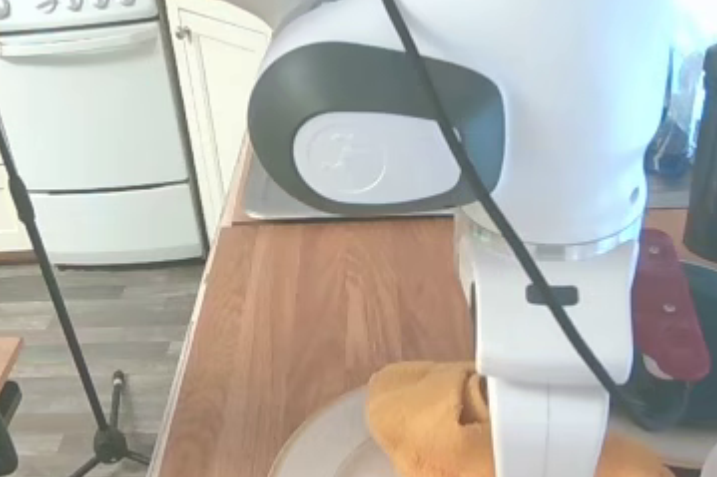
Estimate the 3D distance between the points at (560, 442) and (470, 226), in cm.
10.3
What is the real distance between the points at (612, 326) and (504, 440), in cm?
6.9
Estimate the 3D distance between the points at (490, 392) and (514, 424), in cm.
1.7
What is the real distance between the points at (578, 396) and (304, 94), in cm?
17.5
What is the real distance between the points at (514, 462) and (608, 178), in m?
0.132
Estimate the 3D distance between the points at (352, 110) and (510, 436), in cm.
16.1
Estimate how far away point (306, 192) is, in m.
0.340
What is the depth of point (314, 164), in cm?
33.1
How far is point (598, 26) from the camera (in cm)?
28.8
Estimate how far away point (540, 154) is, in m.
0.320
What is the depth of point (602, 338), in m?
0.326
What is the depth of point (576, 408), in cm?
33.5
